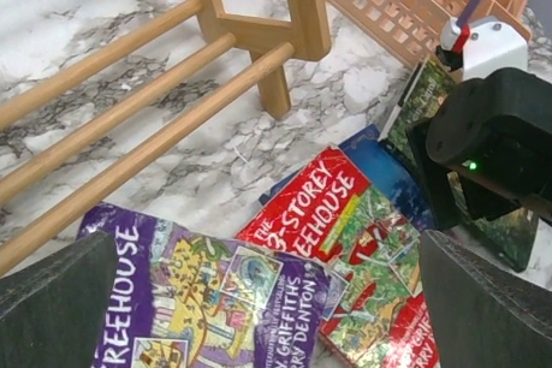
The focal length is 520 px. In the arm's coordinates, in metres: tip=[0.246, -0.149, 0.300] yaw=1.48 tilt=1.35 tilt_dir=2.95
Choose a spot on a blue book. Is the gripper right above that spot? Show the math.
Blue book: pixel (386, 173)
Going straight down, the gripper lands at: (130, 355)
Error right in the picture ~ 0.222 m
Error up in the picture ~ 0.179 m
Picture right, in the arm's axes = (cos(yaw), sin(yaw)) = (cos(1.48), sin(1.48)) = (0.091, 0.996)
Picture up, in the arm's axes = (-sin(yaw), cos(yaw)) = (-0.996, 0.091)
Move = error right * picture right + error up * picture up = 0.222 * (0.091, 0.996) + 0.179 * (-0.996, 0.091) = (-0.158, 0.237) m
New position = tip + move = (0.246, -0.149) + (-0.158, 0.237) = (0.088, 0.088) m
Distance to move = sqrt((-0.158)**2 + 0.237**2) = 0.285 m
Lined up (within 0.02 m)? 0.285 >= 0.02, so no
